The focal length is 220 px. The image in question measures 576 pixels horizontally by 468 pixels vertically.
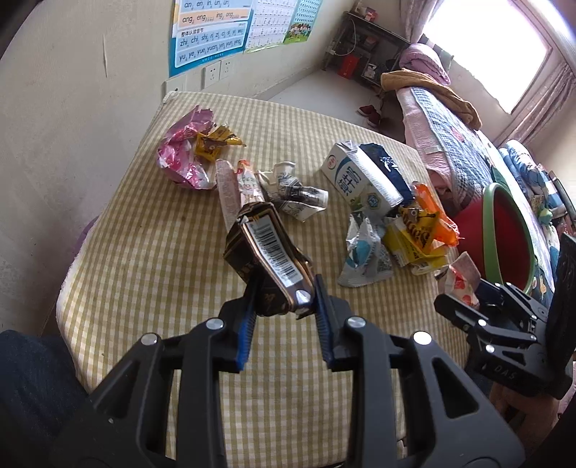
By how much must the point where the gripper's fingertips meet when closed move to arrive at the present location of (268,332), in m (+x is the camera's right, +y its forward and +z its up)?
(-0.017, 0.056, -0.063)

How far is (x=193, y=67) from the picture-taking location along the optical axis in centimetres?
51.4

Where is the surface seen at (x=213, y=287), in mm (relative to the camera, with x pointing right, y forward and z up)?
(-68, 194, -57)

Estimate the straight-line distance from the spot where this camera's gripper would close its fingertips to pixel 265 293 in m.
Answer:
0.02

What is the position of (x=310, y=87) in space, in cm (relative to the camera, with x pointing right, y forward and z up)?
(19.1, 149.3, 109.0)

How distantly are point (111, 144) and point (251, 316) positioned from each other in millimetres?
588

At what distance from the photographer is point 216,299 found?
0.19 m

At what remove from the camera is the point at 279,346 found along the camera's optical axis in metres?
0.18

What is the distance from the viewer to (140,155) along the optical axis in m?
0.24

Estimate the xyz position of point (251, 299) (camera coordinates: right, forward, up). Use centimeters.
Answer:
(-1.6, 9.6, -3.4)

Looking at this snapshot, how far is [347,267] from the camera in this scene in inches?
8.86

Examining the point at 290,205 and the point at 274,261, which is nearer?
the point at 274,261

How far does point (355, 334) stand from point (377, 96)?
95.94 inches

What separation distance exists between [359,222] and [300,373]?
0.580 feet

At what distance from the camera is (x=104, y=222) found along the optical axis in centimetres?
18.7

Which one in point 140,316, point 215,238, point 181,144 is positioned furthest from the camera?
point 181,144

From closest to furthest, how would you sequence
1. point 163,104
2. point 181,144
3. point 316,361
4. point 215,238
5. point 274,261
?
point 274,261
point 316,361
point 215,238
point 181,144
point 163,104

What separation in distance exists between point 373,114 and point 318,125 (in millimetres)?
1334

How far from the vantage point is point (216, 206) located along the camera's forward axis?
237 millimetres

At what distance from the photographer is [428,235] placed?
22.0cm

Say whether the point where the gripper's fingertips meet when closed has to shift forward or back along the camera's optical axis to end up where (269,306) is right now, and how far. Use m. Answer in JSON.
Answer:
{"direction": "back", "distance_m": 0.024}

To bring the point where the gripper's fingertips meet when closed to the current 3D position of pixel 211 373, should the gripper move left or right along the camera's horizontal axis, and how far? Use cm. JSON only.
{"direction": "left", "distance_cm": 2.2}

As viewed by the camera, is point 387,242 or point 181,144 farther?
point 387,242

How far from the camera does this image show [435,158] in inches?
17.80

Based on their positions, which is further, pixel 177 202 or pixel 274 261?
pixel 177 202

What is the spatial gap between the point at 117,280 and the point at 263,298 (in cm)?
16.4

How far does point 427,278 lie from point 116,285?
0.39 m
